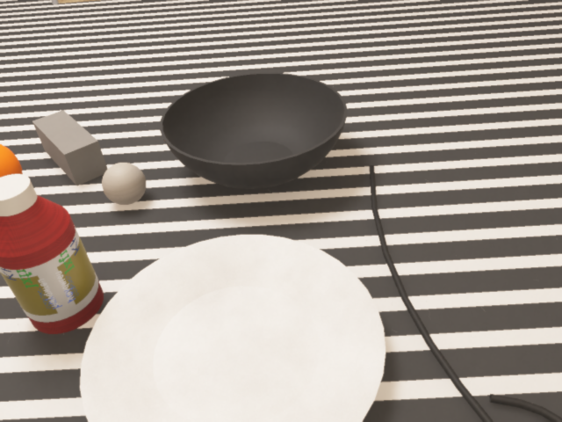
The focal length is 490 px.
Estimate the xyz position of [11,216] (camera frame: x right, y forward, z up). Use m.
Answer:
(-0.180, 0.330, -0.004)

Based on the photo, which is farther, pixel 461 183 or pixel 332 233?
pixel 461 183

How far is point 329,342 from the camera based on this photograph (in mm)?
355

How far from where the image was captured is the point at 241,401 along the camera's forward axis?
32.7cm

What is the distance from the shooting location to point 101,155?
54.2 cm

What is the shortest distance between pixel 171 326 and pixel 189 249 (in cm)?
7.1

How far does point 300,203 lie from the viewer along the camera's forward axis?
491 mm

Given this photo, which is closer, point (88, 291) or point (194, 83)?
point (88, 291)

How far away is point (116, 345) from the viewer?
35.7cm

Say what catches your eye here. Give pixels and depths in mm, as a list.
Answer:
- bowl [254,128]: 590 mm
- ball [124,184]: 480 mm
- bottle [45,259]: 342 mm
- block [71,147]: 525 mm

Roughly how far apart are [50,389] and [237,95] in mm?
374

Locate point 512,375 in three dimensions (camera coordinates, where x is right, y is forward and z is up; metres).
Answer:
(0.156, 0.333, -0.111)

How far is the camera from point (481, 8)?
0.89 metres

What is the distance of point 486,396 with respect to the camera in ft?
1.06

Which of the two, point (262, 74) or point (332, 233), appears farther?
point (262, 74)

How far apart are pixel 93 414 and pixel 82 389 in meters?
0.02

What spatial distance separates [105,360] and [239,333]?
0.10 metres

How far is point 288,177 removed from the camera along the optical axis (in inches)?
18.45
